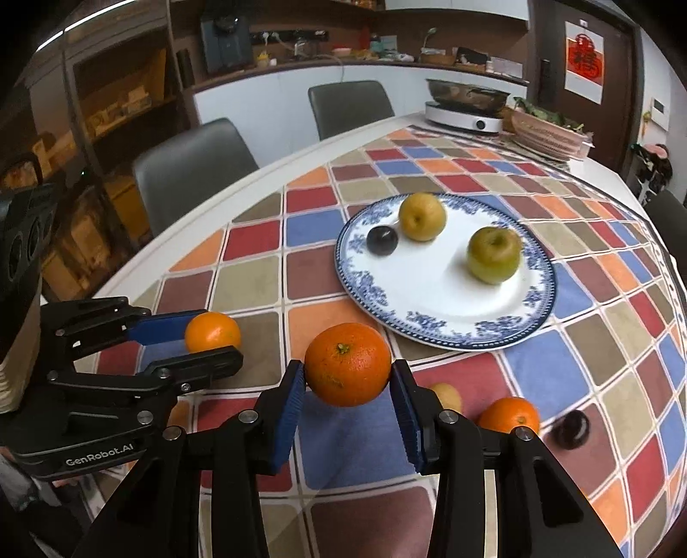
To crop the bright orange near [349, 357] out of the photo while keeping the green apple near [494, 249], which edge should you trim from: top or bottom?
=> bottom
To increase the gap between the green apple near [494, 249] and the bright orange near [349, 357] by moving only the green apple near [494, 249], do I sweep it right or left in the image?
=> right
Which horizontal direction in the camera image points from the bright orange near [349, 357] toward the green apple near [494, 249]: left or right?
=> right
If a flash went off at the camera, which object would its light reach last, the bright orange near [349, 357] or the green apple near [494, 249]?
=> the green apple
